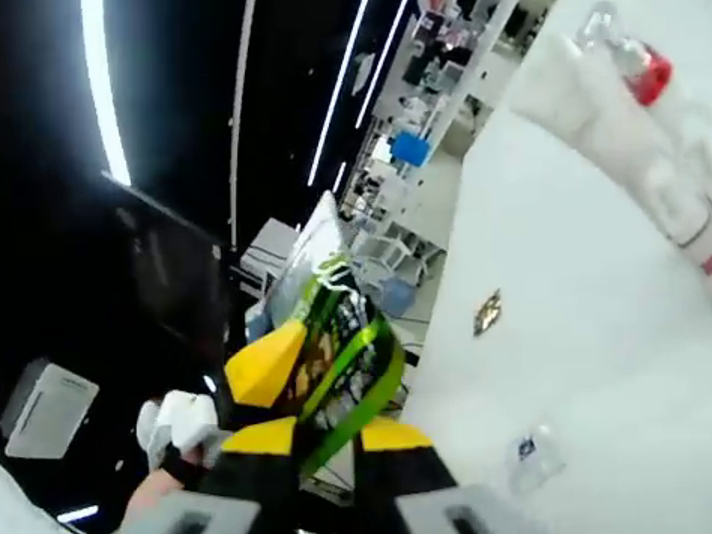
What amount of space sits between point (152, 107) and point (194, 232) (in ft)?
6.691

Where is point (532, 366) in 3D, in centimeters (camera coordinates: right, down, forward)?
(19.2, 10.3, 28.8)

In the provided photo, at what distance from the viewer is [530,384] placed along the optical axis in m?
0.274

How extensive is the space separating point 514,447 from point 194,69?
8.999 ft

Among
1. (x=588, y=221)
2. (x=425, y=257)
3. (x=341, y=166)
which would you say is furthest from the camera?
(x=341, y=166)

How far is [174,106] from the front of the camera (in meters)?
1.927

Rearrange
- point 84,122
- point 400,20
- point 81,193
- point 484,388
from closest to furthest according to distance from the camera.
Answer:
point 484,388, point 84,122, point 81,193, point 400,20

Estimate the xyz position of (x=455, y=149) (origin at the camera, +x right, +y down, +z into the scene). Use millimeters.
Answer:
(1031, -1188, 2937)

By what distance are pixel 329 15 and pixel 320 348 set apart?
443.0 cm

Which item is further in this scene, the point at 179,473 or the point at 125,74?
the point at 125,74

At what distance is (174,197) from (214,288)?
100.73 inches

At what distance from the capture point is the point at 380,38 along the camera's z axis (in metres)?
4.527

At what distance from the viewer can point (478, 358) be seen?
0.410m

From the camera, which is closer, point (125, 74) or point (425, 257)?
point (125, 74)

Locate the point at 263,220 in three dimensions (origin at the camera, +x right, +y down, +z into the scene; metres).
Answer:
(-1.531, -0.788, 5.061)

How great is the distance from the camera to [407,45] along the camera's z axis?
4.378 m

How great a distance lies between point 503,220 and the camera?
0.548 metres

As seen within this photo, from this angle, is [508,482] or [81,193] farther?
[81,193]

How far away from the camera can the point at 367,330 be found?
12.2 cm

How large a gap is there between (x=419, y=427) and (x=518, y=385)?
0.724ft

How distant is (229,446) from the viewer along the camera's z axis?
0.083 meters

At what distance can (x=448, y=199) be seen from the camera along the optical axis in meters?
2.770

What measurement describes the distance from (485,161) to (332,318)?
860 mm
